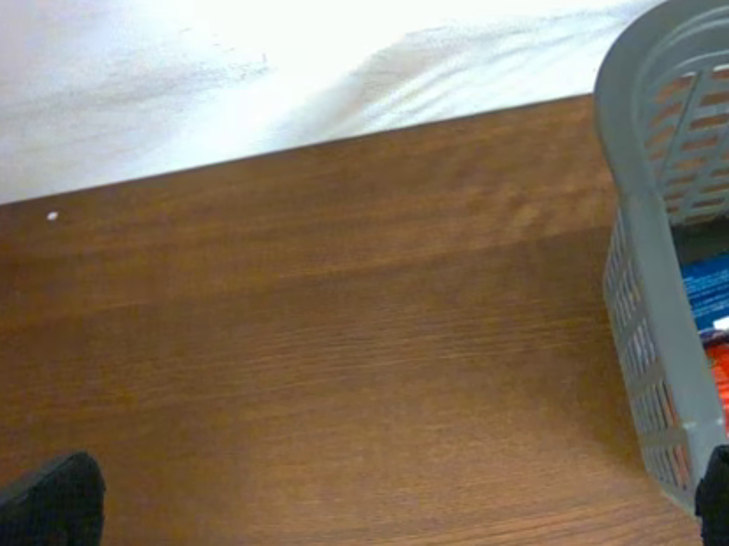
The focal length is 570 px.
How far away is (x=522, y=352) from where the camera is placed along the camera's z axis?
50.1 centimetres

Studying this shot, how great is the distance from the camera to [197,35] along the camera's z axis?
0.47m

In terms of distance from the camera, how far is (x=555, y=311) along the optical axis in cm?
50.5

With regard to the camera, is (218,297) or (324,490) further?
(218,297)

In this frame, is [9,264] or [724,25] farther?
[9,264]

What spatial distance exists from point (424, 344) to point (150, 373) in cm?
27.2

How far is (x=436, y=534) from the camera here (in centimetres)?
46.9

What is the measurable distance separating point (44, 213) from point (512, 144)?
1.708 feet

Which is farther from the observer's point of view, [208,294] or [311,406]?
[208,294]

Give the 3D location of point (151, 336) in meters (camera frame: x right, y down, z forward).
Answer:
(-0.210, 0.063, 0.593)

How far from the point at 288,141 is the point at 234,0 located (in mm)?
190

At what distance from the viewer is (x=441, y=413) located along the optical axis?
1.641 ft

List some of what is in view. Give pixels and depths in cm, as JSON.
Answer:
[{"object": "white wall", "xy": [209, 51], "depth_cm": 48.6}]

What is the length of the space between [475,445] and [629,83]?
330 millimetres

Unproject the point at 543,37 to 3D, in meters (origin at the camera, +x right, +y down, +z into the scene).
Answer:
(0.158, -0.207, 0.488)

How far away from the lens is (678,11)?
26.3cm

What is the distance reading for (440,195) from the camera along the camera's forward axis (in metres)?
0.57

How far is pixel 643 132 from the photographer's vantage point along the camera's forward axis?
0.26 metres
